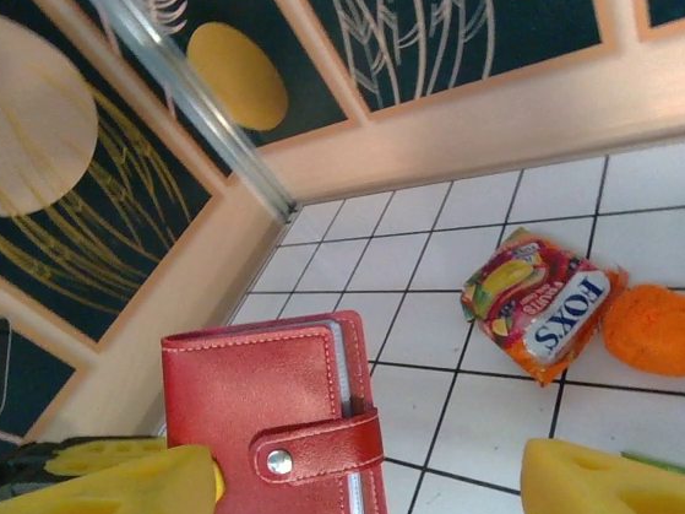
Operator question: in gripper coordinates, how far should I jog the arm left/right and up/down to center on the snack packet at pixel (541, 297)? 16.3cm to the right, 12.5cm down
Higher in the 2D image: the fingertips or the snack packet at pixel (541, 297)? the snack packet at pixel (541, 297)
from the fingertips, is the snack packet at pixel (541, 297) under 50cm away yes
